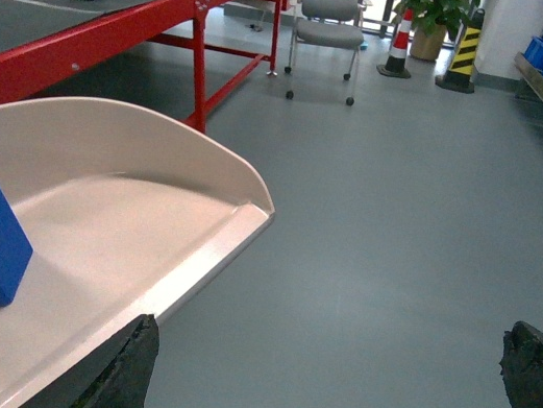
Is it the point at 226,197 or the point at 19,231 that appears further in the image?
the point at 226,197

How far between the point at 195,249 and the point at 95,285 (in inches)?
2.38

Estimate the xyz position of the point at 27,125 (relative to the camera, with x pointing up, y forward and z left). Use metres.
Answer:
(0.052, 0.291, 0.164)

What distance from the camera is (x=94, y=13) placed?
4.380 ft

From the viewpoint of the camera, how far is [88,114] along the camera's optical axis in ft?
0.991

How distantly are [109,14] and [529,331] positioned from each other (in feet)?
5.049

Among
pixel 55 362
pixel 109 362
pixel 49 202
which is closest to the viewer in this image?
pixel 109 362

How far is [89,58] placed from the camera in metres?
1.245

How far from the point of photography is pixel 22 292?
9.36 inches

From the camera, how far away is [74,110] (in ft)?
0.982

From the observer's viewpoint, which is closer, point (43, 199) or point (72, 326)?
point (72, 326)

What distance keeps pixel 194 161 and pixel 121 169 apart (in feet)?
0.189

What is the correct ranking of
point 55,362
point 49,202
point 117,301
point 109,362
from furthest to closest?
1. point 49,202
2. point 117,301
3. point 55,362
4. point 109,362

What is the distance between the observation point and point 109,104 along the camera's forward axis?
0.990 ft

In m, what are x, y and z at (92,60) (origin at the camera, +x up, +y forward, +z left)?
(0.414, 1.248, 0.516)

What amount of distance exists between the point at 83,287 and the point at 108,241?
1.46 inches

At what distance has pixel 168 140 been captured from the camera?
0.302 meters

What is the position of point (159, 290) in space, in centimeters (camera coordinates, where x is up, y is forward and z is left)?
(-4.7, 22.5, 6.0)

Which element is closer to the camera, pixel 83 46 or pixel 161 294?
pixel 161 294

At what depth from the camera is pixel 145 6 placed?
1493 millimetres

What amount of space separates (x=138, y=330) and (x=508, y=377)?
8.4 centimetres

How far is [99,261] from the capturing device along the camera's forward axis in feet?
0.847

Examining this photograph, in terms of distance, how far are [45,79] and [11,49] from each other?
9.5cm
